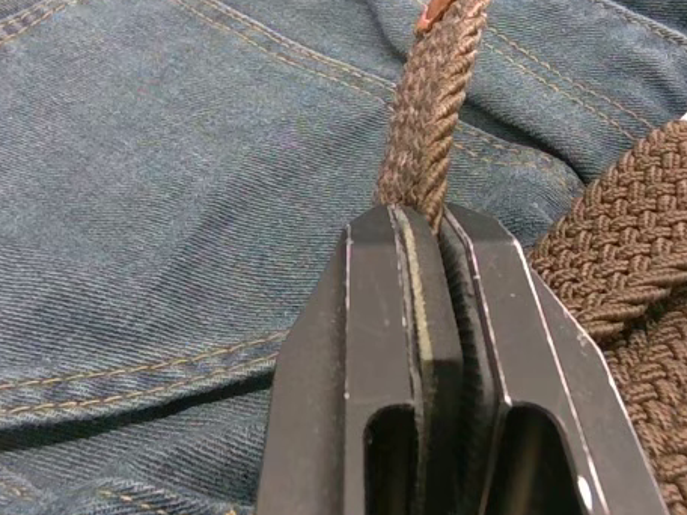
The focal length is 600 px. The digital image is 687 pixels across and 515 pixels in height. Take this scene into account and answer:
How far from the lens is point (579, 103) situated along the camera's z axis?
16.9 centimetres

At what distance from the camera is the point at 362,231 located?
2.99 inches

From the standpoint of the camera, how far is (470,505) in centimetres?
6.6

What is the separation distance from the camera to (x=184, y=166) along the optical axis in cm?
17.5

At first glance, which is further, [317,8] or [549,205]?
[317,8]

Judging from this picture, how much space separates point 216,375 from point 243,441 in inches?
0.74

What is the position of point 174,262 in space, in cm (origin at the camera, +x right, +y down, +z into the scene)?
(-4.3, 0.1, 15.4)

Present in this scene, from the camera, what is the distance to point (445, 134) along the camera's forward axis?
0.294 ft

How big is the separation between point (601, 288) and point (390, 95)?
0.109 meters

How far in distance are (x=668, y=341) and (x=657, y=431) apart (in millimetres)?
20

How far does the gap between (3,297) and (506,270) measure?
13.2 cm

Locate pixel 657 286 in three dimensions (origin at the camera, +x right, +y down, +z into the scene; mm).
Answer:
(50, 5, 93)

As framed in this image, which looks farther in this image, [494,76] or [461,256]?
[494,76]

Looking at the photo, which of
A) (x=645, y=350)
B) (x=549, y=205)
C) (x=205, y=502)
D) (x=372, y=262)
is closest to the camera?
(x=372, y=262)

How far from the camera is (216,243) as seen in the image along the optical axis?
6.18 inches

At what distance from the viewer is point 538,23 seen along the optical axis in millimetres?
190

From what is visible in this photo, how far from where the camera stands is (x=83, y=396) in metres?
0.133
